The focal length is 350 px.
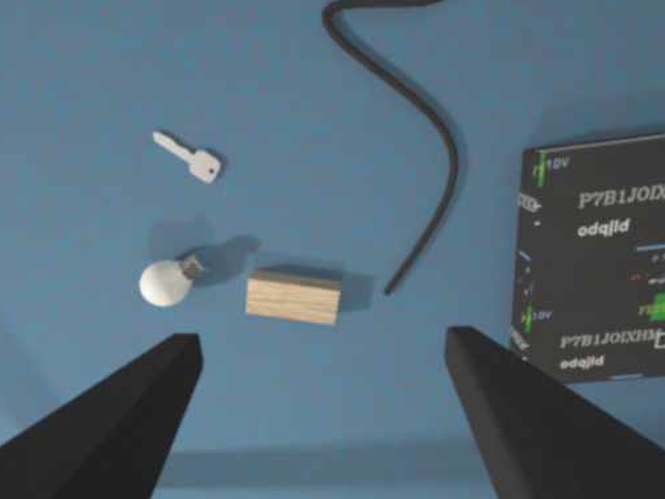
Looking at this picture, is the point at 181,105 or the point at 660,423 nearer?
the point at 181,105

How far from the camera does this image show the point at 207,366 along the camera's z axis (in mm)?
330

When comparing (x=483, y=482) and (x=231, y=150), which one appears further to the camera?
(x=483, y=482)

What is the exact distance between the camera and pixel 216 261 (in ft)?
0.95

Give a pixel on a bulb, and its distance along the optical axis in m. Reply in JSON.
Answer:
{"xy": [171, 278], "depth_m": 0.263}

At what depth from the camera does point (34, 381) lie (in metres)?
0.34

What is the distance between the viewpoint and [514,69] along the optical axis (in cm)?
23.3

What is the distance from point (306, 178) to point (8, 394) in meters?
0.37

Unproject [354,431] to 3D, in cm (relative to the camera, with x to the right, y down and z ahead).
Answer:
(2.3, 18.6, 35.6)

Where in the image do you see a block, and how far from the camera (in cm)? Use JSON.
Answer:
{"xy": [292, 296], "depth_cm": 28.1}

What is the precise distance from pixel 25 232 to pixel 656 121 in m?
0.48

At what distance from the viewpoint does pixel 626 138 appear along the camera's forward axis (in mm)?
246

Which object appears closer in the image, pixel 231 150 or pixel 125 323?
pixel 231 150

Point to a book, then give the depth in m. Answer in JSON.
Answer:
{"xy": [594, 260], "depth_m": 0.257}

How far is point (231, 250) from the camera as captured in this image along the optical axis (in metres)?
0.28

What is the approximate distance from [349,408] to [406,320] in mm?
113

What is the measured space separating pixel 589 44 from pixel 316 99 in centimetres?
18.1

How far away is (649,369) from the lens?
291 mm

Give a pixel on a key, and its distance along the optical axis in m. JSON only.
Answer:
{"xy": [195, 161], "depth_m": 0.256}

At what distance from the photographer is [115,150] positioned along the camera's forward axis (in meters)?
0.26

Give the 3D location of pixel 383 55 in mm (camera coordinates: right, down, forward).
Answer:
(34, -129, 231)
